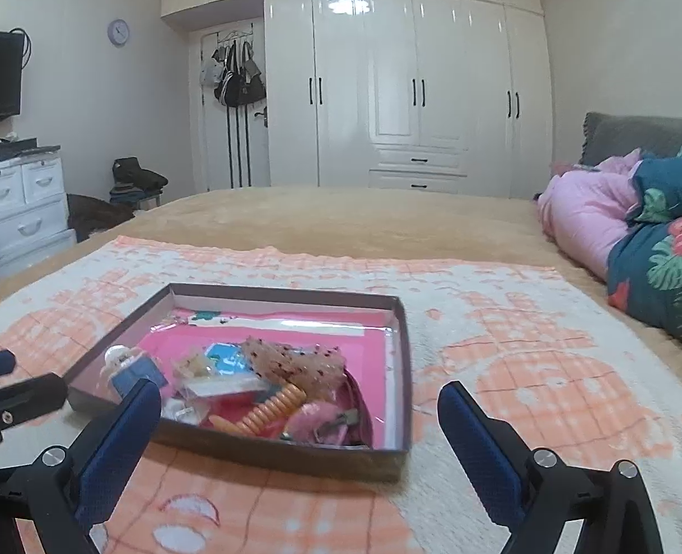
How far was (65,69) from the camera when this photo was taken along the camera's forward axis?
1.340m

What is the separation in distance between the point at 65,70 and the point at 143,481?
95.67 inches

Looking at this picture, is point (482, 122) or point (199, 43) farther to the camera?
point (199, 43)

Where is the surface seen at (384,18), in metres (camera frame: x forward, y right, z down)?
(2.143, 0.414, -2.039)

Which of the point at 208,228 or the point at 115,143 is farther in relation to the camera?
the point at 115,143

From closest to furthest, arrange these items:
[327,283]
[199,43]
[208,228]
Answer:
[327,283] < [208,228] < [199,43]

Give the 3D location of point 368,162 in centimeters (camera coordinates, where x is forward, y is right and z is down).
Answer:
(259.6, 23.1, -89.8)

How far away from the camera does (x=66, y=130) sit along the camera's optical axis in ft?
4.921

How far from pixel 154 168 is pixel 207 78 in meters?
1.117

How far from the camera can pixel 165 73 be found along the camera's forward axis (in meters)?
2.454

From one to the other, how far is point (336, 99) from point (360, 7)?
0.853m

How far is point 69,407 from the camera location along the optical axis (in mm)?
237

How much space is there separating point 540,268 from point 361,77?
2.304 m

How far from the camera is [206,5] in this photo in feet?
7.069

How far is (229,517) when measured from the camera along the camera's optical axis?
17.2cm

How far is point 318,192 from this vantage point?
1522mm

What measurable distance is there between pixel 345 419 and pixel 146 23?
3.308 metres

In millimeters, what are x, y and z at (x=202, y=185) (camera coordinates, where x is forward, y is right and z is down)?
(3290, -1414, -973)

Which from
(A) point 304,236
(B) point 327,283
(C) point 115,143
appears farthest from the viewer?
(C) point 115,143

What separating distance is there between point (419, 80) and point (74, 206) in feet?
8.196

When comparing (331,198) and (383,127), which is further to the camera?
(383,127)

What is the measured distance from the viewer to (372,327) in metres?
0.403

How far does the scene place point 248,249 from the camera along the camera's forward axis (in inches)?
27.20
